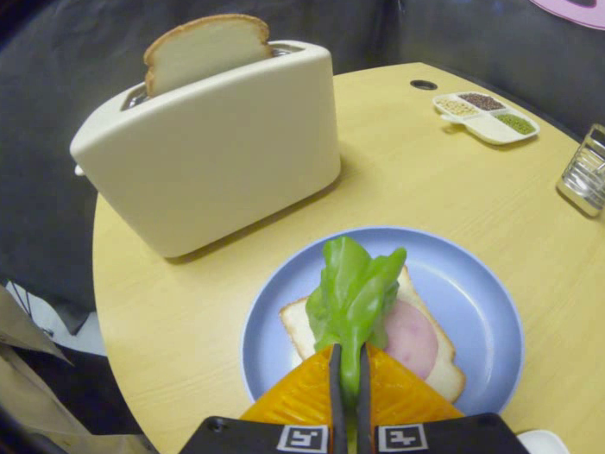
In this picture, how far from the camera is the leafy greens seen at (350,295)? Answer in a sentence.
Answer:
The depth of the leafy greens seen at (350,295) is 13.9 centimeters.
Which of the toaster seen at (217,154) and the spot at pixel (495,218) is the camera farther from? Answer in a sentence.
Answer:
In this photo, of the toaster seen at (217,154) and the spot at pixel (495,218), the more distant one is the spot at pixel (495,218).
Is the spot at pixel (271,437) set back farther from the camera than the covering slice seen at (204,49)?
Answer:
No
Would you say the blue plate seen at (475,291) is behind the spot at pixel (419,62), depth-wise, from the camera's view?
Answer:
No
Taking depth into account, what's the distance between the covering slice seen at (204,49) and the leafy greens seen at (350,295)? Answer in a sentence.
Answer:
Measured point to point, the covering slice seen at (204,49) and the leafy greens seen at (350,295) are 20.1 centimeters apart.
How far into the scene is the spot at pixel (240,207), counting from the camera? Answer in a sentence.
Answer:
Along the camera's viewing axis, the spot at pixel (240,207) is 25.4 centimeters out.
